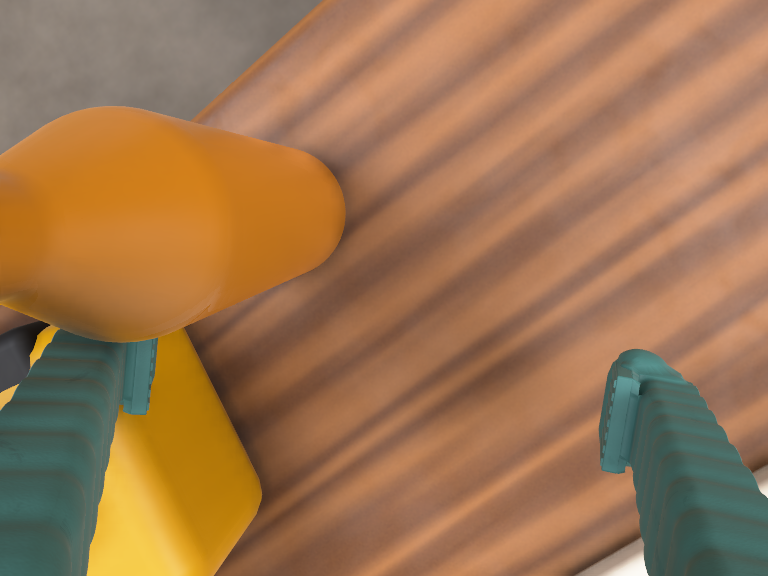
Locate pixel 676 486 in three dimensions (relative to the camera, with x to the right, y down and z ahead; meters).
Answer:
(0.068, 0.046, 0.160)

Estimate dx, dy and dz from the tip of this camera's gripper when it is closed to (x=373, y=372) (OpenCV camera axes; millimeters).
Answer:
(-5, 11, 84)

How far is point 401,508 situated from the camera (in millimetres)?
394

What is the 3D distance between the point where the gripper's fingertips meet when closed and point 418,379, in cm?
8.5

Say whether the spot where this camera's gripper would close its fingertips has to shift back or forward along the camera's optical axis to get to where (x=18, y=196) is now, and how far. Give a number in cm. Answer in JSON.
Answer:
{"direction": "back", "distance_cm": 15.8}

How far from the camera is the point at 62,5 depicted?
3.946 ft

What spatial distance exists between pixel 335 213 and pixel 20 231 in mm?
212

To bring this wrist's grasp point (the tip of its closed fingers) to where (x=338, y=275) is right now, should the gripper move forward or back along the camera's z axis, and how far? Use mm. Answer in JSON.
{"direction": "forward", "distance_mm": 80}

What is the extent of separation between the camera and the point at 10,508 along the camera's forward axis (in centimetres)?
10.8

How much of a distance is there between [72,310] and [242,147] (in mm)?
94

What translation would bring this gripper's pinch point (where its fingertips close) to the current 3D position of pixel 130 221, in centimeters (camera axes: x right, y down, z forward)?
(-6.0, -5.2, -13.4)

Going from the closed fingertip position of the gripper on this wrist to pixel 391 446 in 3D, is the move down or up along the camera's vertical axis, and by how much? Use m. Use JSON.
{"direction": "down", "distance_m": 0.054}

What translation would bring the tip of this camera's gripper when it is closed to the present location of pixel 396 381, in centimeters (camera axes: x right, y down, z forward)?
(0.8, 1.6, 8.3)

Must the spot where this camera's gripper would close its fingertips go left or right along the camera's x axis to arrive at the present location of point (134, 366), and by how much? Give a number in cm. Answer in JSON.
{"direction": "left", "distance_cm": 9.2}

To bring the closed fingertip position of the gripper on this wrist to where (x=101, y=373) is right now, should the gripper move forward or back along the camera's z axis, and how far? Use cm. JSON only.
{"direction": "back", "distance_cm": 11.3}

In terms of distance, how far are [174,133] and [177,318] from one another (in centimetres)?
5.2

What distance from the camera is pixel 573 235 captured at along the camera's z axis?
361mm

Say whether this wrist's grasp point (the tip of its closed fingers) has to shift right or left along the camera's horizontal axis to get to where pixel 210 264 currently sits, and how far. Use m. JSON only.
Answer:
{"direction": "left", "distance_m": 0.048}

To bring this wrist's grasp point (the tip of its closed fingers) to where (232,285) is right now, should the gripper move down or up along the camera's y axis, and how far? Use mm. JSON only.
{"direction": "up", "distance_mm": 37}

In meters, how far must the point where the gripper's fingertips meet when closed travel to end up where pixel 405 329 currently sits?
0.08
